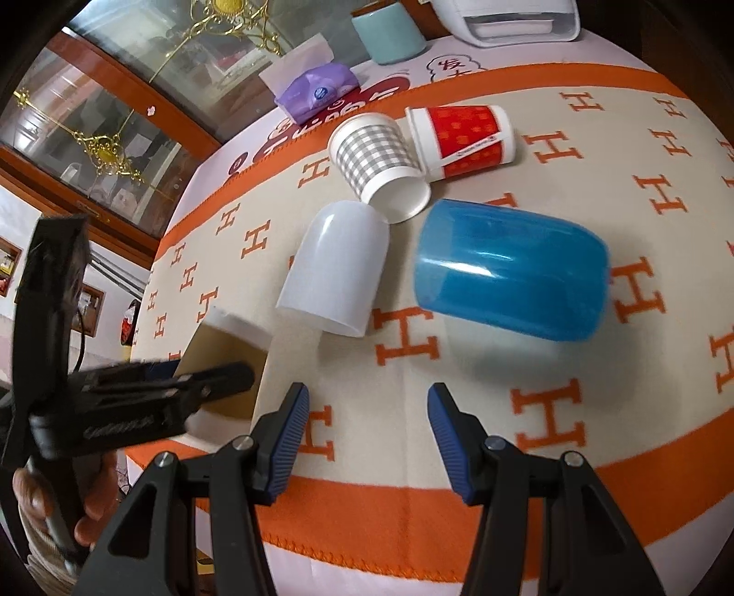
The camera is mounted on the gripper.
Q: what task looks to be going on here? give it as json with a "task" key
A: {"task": "picking up or sorting cups"}
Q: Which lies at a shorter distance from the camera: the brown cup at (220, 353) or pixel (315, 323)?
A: Closer: the brown cup at (220, 353)
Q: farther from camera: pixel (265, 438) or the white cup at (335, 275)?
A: Looks like the white cup at (335, 275).
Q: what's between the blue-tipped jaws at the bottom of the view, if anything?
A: nothing, they're open and empty
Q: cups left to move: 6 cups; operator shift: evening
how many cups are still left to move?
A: 6 cups
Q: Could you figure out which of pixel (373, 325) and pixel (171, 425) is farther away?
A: It's pixel (373, 325).
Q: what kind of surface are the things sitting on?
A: a table with a patterned cloth
